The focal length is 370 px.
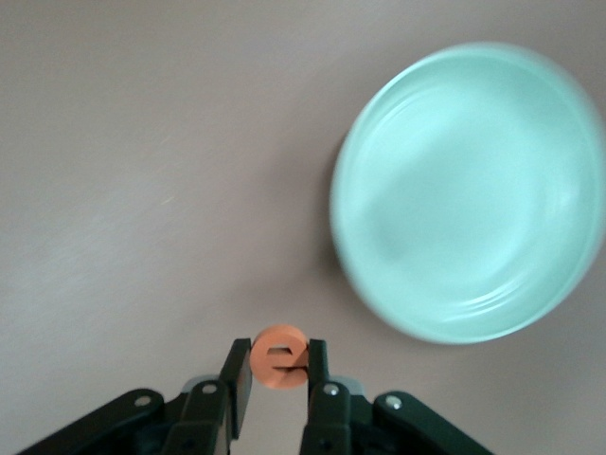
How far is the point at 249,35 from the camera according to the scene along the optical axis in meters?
0.241

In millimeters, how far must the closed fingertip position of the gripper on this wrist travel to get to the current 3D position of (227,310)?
104

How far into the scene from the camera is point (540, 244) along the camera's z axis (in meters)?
0.276

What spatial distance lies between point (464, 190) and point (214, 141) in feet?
0.593

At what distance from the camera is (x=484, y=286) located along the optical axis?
275 millimetres

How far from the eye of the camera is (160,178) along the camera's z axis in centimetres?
24.3

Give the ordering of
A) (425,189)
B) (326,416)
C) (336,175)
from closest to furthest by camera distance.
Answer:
(326,416) → (336,175) → (425,189)

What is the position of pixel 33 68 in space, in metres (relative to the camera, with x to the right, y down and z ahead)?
(-0.169, -0.100, 0.226)

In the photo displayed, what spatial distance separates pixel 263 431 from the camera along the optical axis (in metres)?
0.270

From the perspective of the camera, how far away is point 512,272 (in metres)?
0.277

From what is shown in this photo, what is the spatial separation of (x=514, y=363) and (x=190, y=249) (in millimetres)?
267

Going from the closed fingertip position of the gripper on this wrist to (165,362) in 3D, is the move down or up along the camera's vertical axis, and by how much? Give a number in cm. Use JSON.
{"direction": "down", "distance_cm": 3.4}

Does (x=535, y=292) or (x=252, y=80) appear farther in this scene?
(x=535, y=292)

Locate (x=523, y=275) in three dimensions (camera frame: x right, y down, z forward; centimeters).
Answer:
(16.5, 3.5, 27.6)

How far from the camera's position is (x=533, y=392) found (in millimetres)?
297

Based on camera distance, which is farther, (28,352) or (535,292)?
(535,292)

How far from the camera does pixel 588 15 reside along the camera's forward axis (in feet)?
0.887

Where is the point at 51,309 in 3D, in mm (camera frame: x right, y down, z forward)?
(-169, 54, 242)

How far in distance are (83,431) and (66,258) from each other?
0.177 m

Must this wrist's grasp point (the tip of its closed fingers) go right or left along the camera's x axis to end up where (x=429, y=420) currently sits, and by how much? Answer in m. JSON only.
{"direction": "right", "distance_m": 0.045}

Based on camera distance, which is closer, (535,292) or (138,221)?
(138,221)

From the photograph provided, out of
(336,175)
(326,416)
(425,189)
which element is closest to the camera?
(326,416)

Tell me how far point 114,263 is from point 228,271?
0.076 m

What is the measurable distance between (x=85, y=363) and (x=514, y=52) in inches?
14.81

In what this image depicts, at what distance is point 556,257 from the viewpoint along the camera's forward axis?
0.896 ft

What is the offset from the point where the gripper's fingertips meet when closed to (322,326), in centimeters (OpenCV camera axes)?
(2.3, 1.1, 10.4)

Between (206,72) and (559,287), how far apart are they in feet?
0.959
